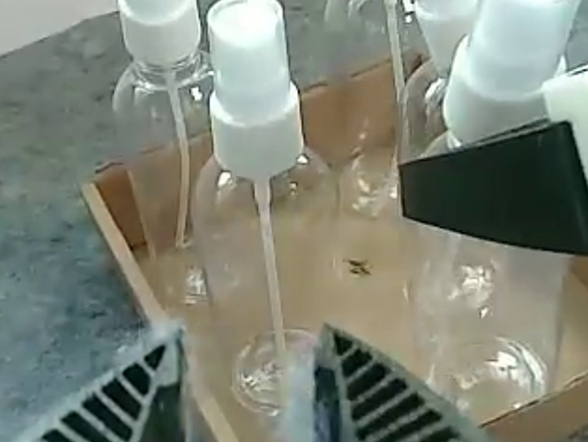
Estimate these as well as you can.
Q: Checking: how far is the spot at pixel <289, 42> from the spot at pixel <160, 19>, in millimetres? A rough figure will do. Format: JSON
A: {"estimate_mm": 209}
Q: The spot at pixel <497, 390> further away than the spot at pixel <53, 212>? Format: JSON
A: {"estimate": false}
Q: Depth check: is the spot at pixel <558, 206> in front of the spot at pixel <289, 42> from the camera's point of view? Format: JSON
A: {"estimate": true}
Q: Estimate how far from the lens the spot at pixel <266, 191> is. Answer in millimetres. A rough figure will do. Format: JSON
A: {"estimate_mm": 214}
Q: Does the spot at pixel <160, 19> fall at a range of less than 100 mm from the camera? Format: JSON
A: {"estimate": false}
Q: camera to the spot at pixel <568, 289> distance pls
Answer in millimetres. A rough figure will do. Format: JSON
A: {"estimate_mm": 306}
